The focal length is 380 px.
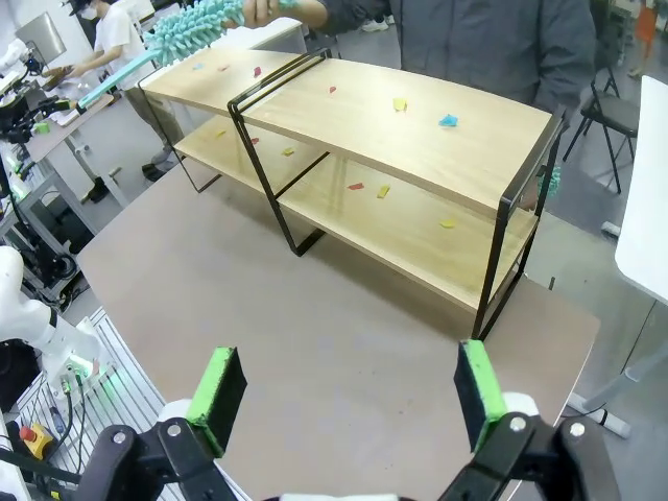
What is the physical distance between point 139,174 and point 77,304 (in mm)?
1166

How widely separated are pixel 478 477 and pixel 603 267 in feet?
5.915

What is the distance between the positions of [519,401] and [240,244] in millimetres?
793

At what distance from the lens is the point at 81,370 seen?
822mm

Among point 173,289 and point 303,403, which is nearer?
point 303,403

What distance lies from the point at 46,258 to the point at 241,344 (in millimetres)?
2132

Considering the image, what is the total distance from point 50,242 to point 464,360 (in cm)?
241.4

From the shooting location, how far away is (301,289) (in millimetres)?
735

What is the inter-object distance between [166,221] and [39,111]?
460 millimetres

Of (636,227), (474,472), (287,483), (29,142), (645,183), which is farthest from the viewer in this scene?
(29,142)

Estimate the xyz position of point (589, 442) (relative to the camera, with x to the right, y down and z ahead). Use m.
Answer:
(0.066, 0.048, 0.073)

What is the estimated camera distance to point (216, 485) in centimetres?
7.4

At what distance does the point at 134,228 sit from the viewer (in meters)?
0.968

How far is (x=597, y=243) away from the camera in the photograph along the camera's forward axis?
59.13 inches

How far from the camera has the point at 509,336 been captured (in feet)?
1.924

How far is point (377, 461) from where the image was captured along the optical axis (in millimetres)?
511

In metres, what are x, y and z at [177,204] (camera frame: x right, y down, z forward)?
(-0.438, -0.150, 0.986)

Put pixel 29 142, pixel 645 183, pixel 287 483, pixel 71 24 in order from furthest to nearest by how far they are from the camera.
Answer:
pixel 71 24 → pixel 29 142 → pixel 645 183 → pixel 287 483

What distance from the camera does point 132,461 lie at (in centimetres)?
8.0

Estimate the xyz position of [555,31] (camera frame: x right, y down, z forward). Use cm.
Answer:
(38.7, -39.6, 49.6)

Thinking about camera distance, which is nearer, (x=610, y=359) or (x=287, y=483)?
(x=287, y=483)

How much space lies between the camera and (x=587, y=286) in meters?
1.391

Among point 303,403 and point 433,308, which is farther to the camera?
point 433,308
